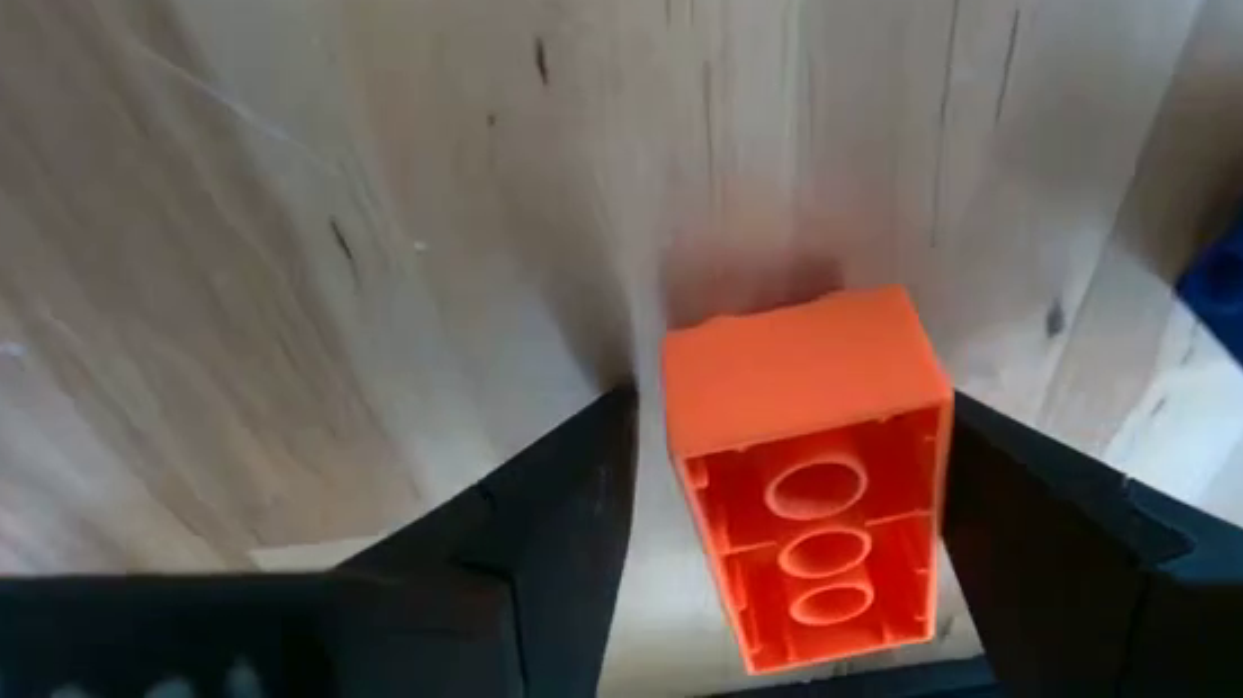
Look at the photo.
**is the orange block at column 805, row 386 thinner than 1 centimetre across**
No

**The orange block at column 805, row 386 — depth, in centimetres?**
8.2 centimetres

